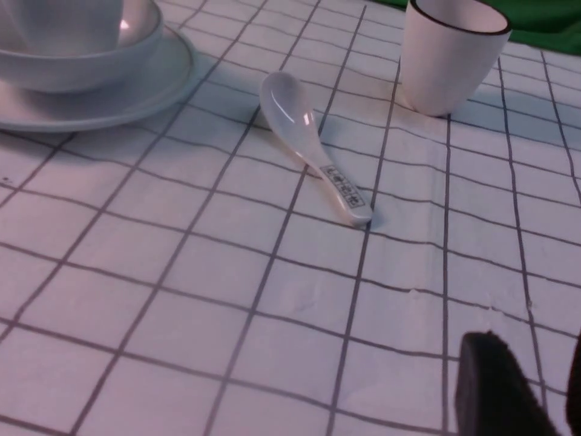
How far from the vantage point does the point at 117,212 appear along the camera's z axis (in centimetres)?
31.5

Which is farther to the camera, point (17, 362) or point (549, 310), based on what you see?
point (549, 310)

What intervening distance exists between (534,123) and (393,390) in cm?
31.1

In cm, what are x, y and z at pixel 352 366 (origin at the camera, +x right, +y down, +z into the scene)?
(2.9, 7.1, 25.8)

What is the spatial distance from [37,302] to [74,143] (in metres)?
0.125

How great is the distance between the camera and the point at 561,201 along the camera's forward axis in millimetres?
382

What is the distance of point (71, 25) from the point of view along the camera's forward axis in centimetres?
35.0

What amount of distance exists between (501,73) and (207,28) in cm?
28.2

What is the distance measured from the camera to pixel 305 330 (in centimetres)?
27.1

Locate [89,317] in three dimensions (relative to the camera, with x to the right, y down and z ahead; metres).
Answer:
(-0.092, 0.046, 0.262)

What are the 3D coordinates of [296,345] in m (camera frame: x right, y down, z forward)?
(0.003, 0.061, 0.264)

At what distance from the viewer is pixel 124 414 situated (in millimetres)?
230

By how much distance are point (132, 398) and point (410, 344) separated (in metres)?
0.132

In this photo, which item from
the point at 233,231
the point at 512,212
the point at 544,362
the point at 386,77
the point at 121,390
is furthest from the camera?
the point at 386,77

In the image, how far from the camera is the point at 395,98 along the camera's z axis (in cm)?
46.0

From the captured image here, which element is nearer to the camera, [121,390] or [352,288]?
[121,390]

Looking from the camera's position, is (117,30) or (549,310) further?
(117,30)

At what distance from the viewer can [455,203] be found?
0.364 metres

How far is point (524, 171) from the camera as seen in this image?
405mm

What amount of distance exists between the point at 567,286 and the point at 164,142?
10.59 inches

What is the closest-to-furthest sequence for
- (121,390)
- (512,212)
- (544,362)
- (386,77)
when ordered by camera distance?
(121,390), (544,362), (512,212), (386,77)

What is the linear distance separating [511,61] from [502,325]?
0.359 metres

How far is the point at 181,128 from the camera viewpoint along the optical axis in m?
0.382
